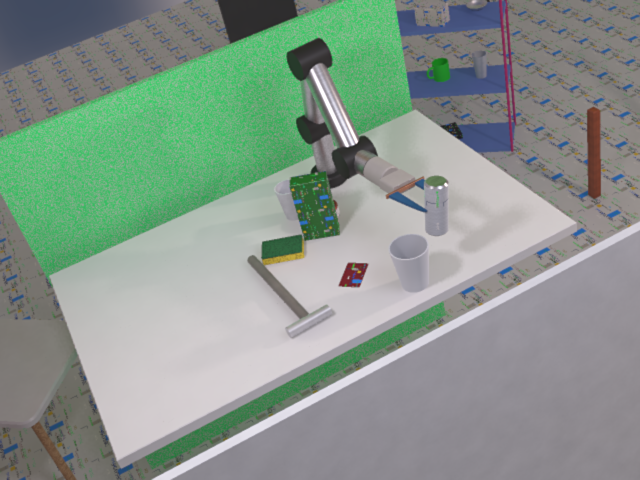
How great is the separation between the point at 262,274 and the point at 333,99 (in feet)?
1.52

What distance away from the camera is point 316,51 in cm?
205.0

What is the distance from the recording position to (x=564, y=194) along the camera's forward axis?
11.658 ft

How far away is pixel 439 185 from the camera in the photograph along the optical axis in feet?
5.96

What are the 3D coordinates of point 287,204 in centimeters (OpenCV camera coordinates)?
(-8.5, -9.3, 219.7)

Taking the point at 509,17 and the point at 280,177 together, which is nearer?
the point at 280,177

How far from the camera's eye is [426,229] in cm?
189.7

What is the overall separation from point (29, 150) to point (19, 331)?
0.96m

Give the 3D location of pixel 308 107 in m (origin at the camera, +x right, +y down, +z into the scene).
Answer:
(-0.030, -0.343, 2.167)

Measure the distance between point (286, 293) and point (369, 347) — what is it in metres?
1.14

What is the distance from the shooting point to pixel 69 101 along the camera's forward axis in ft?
17.40

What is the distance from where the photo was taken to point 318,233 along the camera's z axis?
7.028 ft

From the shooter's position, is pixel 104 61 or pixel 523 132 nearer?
pixel 523 132

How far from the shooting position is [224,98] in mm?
2297

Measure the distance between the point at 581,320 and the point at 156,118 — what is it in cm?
120.3

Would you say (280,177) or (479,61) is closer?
(280,177)

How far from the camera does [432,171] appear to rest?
89.73 inches

